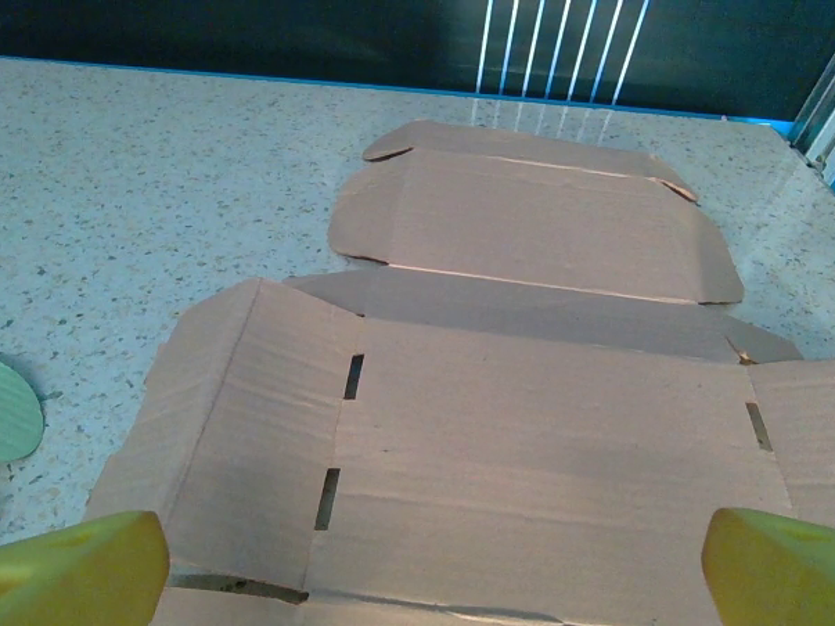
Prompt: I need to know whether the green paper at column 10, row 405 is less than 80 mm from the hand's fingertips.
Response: No.

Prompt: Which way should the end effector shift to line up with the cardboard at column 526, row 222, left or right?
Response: right

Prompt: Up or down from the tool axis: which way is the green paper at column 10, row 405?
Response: It's down.

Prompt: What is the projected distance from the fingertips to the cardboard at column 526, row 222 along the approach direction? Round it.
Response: That'd be 21 cm.

